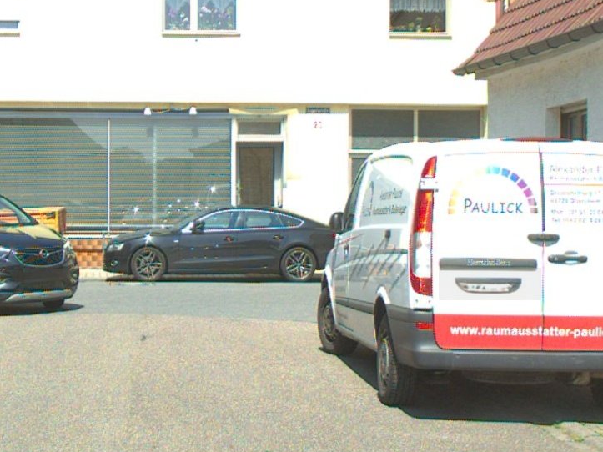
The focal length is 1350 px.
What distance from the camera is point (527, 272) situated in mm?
9264

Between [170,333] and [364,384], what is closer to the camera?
[364,384]

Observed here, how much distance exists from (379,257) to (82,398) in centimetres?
248

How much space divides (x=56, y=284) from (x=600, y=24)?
26.4 feet

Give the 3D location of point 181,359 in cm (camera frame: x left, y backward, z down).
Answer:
(110, -1228, 117)

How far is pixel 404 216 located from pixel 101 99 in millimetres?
18564

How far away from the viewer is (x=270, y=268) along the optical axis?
2529 cm

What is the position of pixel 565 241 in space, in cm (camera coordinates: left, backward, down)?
(-177, -930, 10)

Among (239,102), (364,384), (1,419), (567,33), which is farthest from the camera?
(239,102)

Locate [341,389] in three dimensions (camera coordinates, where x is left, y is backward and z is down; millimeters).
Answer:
(-312, -10730, 1225)

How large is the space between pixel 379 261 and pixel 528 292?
4.95 ft

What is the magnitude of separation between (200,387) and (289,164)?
17.7 meters

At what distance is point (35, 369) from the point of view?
1161cm

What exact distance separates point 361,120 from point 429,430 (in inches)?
783

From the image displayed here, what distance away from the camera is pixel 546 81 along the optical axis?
16.4 meters

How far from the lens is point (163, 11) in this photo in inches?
1090

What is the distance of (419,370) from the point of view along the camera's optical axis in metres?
9.68

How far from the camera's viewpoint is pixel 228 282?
955 inches

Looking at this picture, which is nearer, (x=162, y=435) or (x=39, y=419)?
(x=162, y=435)

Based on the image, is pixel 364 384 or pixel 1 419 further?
pixel 364 384

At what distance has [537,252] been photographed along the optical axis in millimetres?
9251

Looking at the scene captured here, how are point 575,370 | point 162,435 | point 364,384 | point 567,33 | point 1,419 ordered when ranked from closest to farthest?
point 162,435
point 1,419
point 575,370
point 364,384
point 567,33

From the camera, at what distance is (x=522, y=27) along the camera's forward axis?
17.7 m
